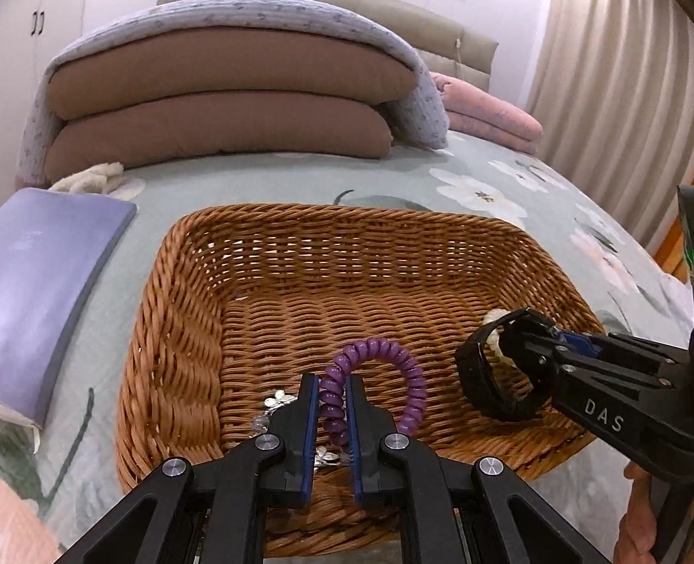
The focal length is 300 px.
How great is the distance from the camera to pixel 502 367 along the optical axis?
7.22 inches

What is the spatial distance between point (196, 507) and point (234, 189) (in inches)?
14.20

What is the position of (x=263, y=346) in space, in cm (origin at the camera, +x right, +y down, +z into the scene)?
(-5.0, 3.8, 17.6)

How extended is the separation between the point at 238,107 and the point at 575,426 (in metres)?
0.527

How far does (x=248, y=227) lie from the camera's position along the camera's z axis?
0.192 metres

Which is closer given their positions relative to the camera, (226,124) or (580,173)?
(226,124)

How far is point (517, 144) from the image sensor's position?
117.6cm

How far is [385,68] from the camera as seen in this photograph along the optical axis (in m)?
0.445

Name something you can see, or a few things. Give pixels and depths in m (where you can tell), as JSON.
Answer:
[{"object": "cream coil bracelet", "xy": [493, 319]}, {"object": "purple coil bracelet", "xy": [389, 356]}, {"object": "black wristwatch", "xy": [498, 390], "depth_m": 0.144}, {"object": "grey quilt", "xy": [222, 105], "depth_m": 0.381}, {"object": "brown wicker basket", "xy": [340, 262], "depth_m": 0.221}]

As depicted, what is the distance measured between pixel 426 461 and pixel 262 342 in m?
0.136

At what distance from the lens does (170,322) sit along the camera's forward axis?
0.406 feet

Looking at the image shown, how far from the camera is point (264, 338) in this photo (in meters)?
0.180

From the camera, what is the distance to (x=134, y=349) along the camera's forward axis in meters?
0.102

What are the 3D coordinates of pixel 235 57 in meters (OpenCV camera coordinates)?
(-0.161, -0.341, 0.342)

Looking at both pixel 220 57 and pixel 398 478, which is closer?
pixel 398 478

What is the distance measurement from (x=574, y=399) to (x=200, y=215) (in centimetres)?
22.4

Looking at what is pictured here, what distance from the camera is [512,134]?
1146mm

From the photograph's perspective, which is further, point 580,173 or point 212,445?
point 580,173
